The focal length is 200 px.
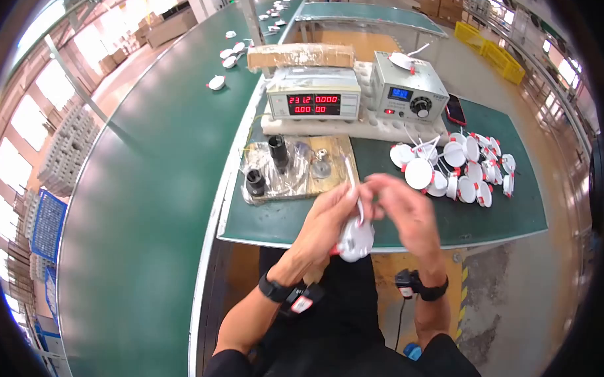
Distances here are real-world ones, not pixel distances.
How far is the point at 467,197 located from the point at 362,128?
0.344 m

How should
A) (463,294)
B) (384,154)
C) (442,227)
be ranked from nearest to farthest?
1. (442,227)
2. (384,154)
3. (463,294)

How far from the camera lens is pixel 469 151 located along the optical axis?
1.340ft

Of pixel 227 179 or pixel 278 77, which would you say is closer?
pixel 278 77

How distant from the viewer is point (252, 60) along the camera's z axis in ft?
1.577

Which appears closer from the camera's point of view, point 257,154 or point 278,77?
point 278,77

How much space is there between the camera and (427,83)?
0.394 meters

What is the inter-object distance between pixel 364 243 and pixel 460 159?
414 millimetres

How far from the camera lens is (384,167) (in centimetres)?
48.9

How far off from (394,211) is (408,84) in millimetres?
349

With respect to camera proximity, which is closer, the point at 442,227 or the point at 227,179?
the point at 442,227

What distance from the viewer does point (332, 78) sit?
42.8cm

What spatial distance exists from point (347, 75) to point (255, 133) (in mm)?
309

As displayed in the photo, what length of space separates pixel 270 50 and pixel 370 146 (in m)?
0.388

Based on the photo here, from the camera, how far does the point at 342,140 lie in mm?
516

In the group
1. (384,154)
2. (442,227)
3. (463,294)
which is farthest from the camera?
(463,294)

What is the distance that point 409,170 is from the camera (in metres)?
0.444

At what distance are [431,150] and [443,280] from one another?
1.092 feet

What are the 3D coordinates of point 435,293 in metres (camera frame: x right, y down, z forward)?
(0.236, 0.186, 0.264)

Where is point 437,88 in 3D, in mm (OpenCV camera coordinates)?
(351, -254, 387)

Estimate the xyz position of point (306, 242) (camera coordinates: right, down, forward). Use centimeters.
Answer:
(0.7, 7.2, 26.2)

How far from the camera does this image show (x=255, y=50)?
0.469 metres

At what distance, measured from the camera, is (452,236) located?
1.290 ft
